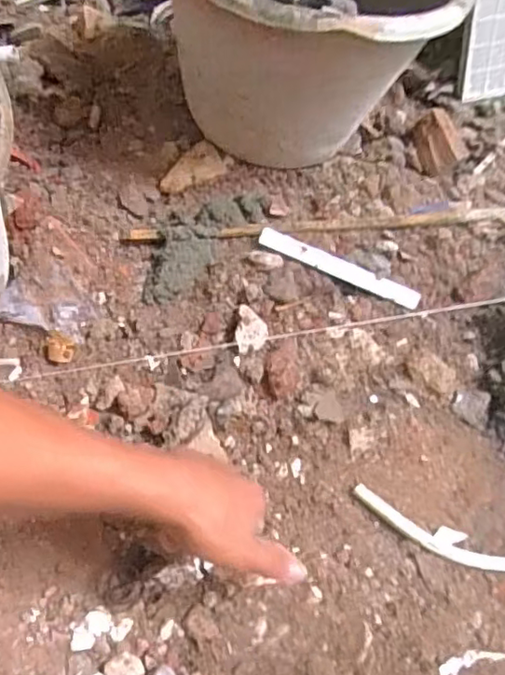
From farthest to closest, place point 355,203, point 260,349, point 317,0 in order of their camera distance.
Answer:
1. point 355,203
2. point 260,349
3. point 317,0

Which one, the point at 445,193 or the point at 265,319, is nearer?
the point at 265,319

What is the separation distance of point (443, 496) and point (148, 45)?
59.1 centimetres

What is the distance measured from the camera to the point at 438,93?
0.737 m

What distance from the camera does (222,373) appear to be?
547 millimetres

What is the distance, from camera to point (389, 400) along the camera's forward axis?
1.821 ft

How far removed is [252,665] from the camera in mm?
428

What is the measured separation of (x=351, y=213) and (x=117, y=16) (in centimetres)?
41.0

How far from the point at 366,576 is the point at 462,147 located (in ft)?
1.614

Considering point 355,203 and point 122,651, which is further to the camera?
point 355,203

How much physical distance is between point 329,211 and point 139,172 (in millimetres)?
206

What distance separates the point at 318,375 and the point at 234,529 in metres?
0.232

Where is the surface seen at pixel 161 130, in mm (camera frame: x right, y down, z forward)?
(-100, -222, 687)

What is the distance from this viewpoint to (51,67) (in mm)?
705

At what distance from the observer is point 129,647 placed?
436mm

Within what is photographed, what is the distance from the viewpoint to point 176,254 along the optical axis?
60.3 cm

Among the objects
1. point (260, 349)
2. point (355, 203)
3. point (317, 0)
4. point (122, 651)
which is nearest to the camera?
point (122, 651)

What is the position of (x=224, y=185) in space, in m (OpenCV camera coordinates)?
(-0.031, -0.156, 0.659)

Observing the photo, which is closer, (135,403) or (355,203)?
(135,403)

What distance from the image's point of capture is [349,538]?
484 mm

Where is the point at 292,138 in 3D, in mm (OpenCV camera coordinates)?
(39, -194, 628)

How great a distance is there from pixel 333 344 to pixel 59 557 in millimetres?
313

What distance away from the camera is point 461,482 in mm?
526
